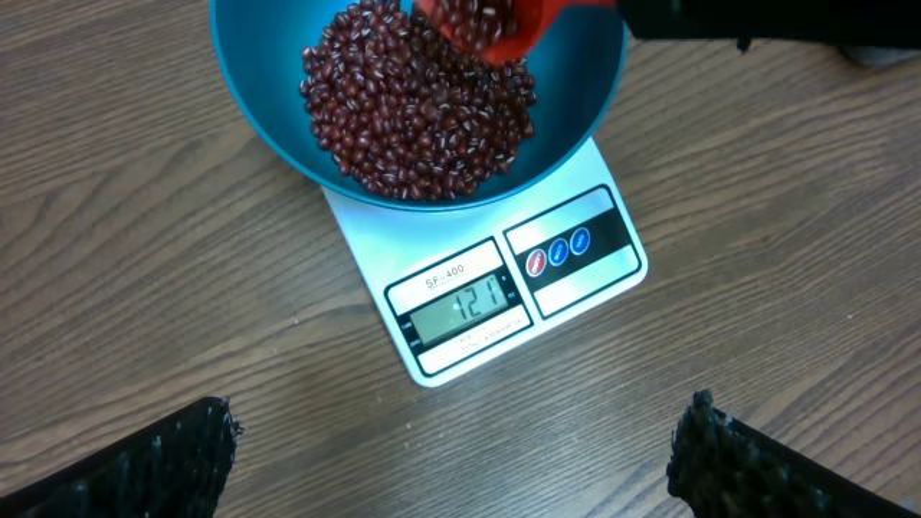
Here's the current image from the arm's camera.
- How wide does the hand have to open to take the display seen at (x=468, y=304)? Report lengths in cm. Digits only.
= 2.0
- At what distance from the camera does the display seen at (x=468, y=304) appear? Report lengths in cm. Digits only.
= 26.0
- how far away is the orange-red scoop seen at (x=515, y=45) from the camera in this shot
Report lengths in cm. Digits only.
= 16.9
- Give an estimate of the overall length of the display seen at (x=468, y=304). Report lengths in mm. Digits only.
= 52
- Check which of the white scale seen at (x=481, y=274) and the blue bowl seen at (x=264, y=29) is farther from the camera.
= white scale
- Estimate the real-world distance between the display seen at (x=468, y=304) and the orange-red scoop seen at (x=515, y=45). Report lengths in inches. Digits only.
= 5.4
